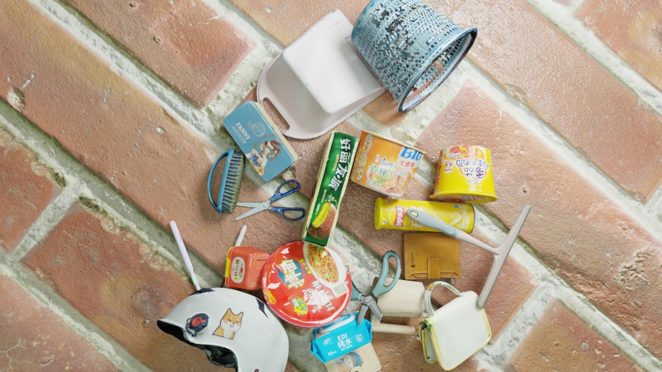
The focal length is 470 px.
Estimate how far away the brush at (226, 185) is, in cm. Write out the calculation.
Edges: (231, 148), (218, 212)
Actual size parallel to the image plane ≈ 14.3 cm
Size in pixels = sqrt((231 - 218)^2 + (212 - 148)^2) = 65 px
Depth = focal length * actual size / size in pixels = 470 * 14.3 / 65 = 103.4 cm
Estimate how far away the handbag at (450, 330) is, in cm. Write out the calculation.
Edges: (444, 282), (444, 370)
Actual size parallel to the image plane ≈ 19.2 cm
Size in pixels = 370 - 282 = 88 px
Depth = focal length * actual size / size in pixels = 470 * 19.2 / 88 = 102.5 cm
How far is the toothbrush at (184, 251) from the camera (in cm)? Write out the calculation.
Edges: (171, 220), (199, 290)
Actual size parallel to the image plane ≈ 16.6 cm
Size in pixels = sqrt((199 - 171)^2 + (290 - 220)^2) = 75 px
Depth = focal length * actual size / size in pixels = 470 * 16.6 / 75 = 104.0 cm
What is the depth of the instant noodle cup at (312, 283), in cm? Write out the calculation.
Edges: (261, 283), (352, 283)
Actual size parallel to the image plane ≈ 19.3 cm
Size in pixels = 352 - 261 = 91 px
Depth = focal length * actual size / size in pixels = 470 * 19.3 / 91 = 99.7 cm
